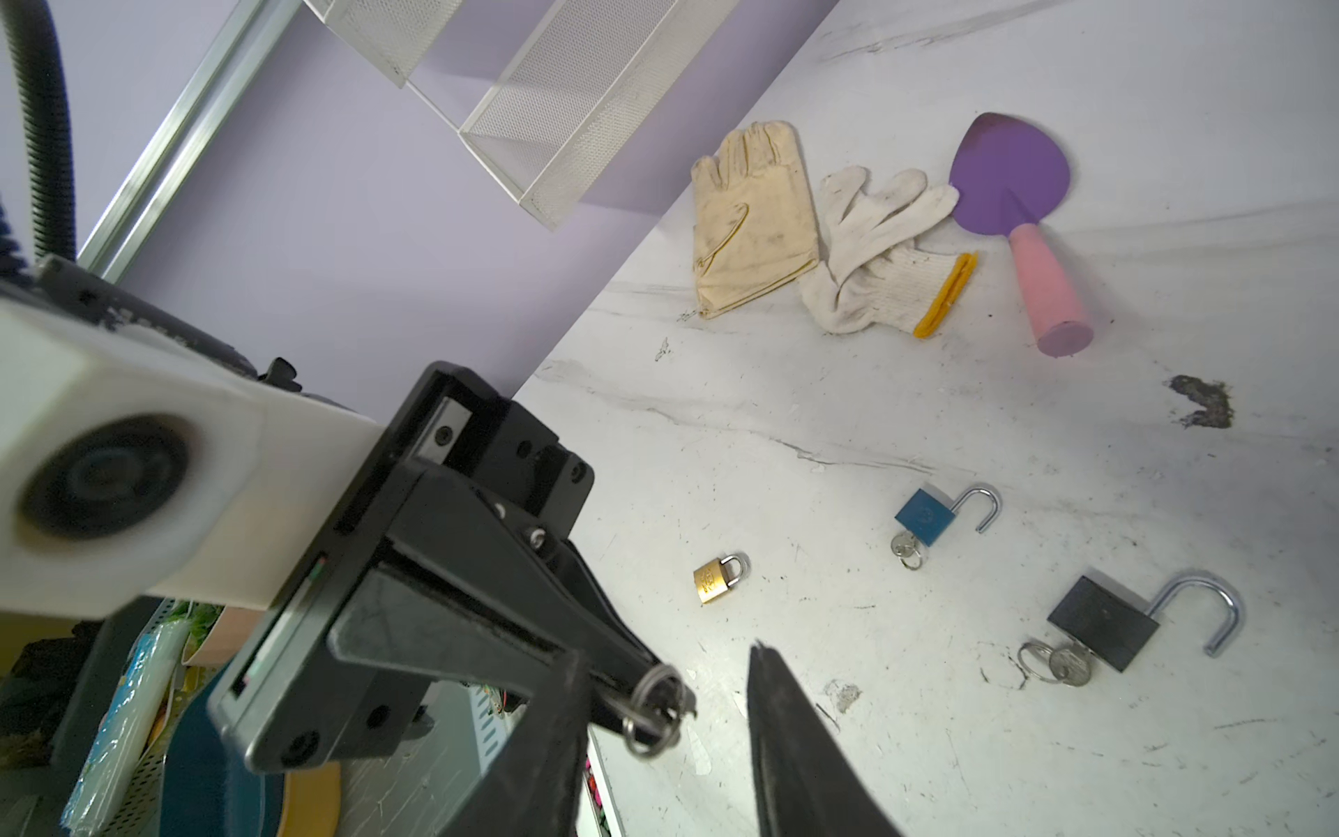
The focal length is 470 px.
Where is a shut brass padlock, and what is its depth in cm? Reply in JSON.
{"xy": [717, 577], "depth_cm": 36.0}
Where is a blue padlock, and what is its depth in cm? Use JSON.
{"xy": [928, 517], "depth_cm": 29.2}
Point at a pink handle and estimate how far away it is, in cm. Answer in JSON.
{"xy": [1049, 291], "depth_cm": 28.2}
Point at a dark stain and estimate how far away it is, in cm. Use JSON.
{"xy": [1204, 402], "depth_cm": 24.7}
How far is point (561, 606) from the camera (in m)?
0.11
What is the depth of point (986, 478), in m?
0.29
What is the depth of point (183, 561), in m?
0.08
